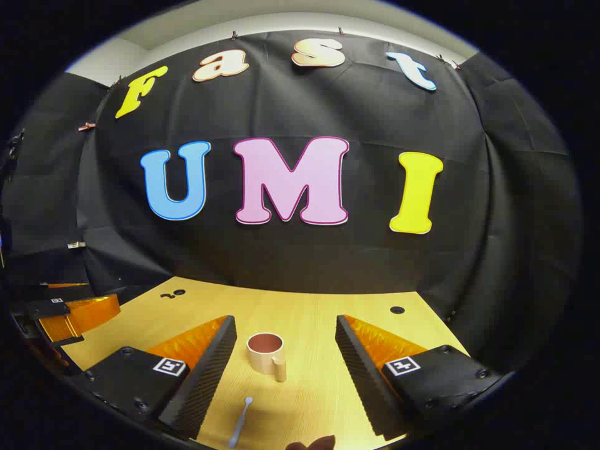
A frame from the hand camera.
> Let me check the distance from the spot at pixel (409,314) to the spot at pixel (341,224). Measure in inches. Tell me briefly.
approx 16.5in
> Which is nearest the camera out of the spot at pixel (299,170) and the spot at pixel (300,273)? Answer in a sentence.
That would be the spot at pixel (299,170).
> camera distance: the spot at pixel (360,327) less than the spot at pixel (337,249)? Reply YES or NO.
YES.
> How far off is the spot at pixel (409,314) from whoever took this picture, in inches? Answer in a sentence.
Its depth is about 21.0in.
> Quick one: depth of the spot at pixel (341,224), in inches? Tell me briefly.
25.3in.
> how about the spot at pixel (392,208), is it farther than 60in from the camera
Reply YES or NO.
NO.
